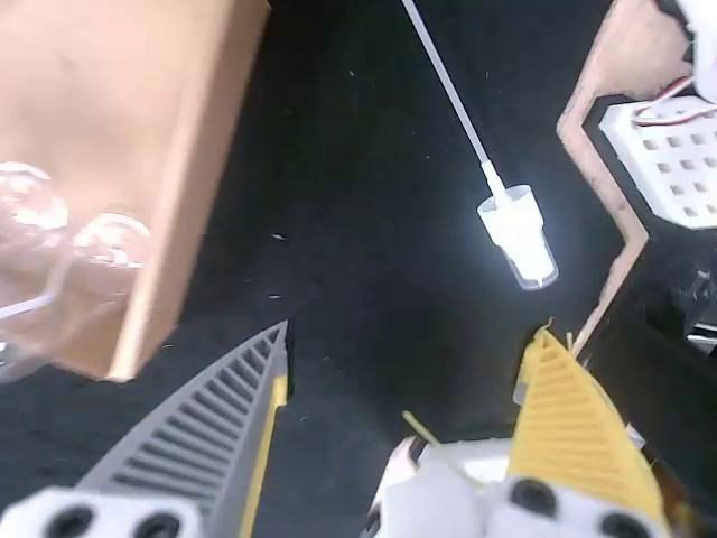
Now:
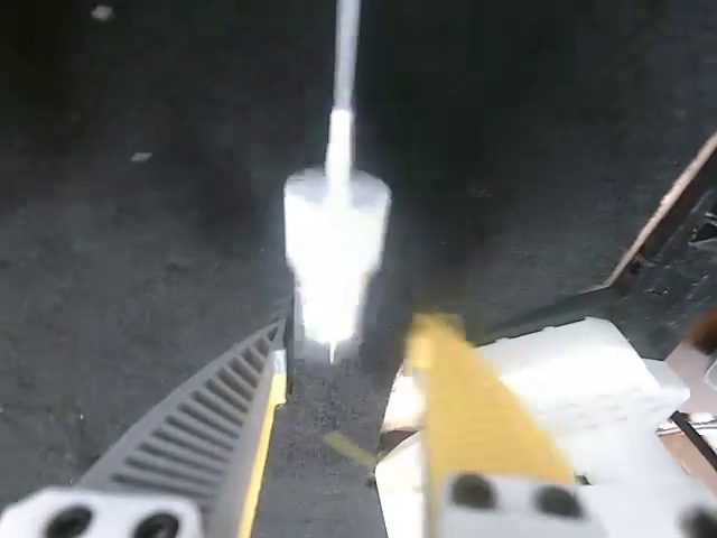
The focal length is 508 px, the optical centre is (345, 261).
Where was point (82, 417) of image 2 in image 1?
hidden
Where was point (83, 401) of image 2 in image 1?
hidden
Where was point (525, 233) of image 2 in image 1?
[492, 373]
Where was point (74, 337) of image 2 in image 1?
hidden
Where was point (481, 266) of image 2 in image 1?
[466, 389]
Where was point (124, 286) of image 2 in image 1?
hidden
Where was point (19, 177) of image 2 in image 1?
[235, 300]
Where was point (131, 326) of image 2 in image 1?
hidden
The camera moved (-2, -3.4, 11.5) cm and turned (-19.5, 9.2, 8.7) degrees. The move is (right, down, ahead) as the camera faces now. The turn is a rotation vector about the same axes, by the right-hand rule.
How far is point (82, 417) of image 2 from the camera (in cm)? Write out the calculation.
Same point in image 1: hidden, so can't triangulate
Depth ≈ 16.6 cm
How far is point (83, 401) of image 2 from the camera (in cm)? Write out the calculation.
Same point in image 1: hidden, so can't triangulate
Depth ≈ 16.2 cm
